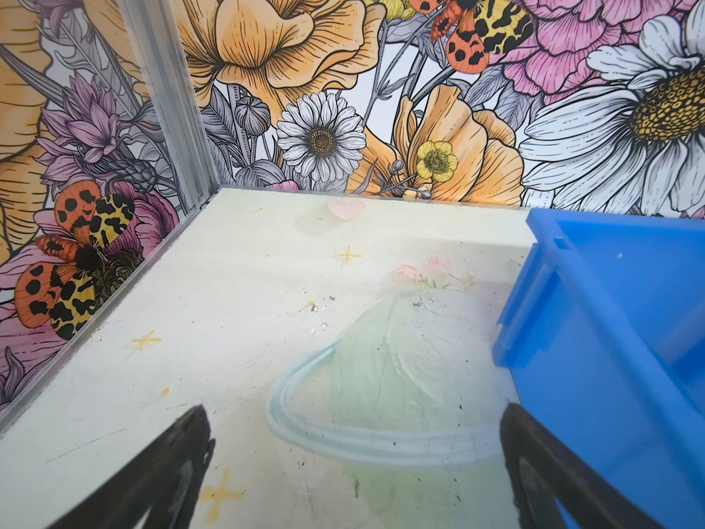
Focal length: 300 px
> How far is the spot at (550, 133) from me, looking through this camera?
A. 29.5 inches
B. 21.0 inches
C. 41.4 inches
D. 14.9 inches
D
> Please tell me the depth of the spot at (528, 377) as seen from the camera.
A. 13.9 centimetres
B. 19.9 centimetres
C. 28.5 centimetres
B
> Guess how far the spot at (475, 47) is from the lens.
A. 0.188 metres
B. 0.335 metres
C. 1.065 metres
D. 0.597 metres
B
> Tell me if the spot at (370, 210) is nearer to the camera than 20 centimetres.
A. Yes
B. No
B
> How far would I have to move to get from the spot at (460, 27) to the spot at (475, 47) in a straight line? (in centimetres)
2.7 centimetres
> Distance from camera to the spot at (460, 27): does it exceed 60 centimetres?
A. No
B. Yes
A
